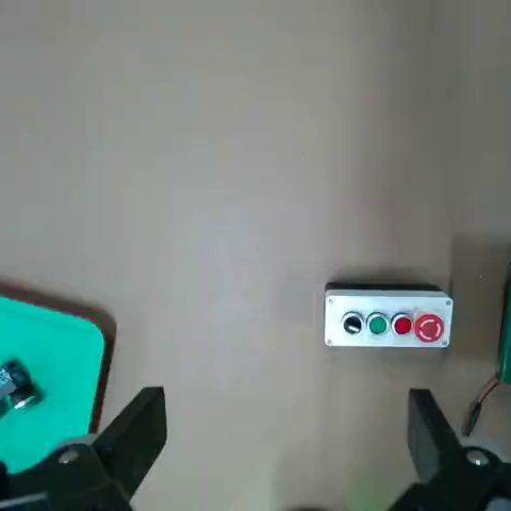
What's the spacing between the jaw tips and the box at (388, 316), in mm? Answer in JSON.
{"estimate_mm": 413}
